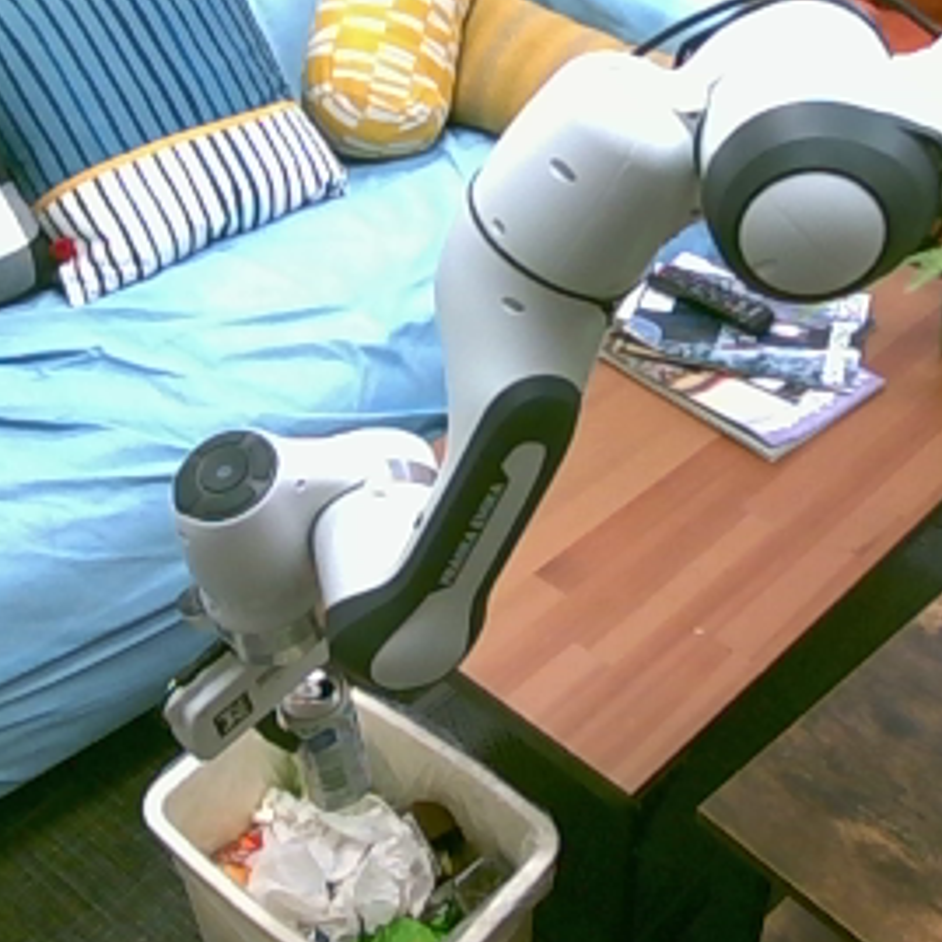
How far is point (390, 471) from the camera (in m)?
0.909
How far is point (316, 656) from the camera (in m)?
1.045
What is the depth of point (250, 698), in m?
1.006
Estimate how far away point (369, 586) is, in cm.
85.7
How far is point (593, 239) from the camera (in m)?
0.761
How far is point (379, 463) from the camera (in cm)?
91.1
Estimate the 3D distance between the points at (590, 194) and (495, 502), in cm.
19.1
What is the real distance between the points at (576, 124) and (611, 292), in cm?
10.3
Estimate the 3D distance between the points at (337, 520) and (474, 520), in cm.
12.1
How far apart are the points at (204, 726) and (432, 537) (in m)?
0.275
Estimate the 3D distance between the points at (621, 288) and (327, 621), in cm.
34.9
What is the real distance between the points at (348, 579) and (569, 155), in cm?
30.7
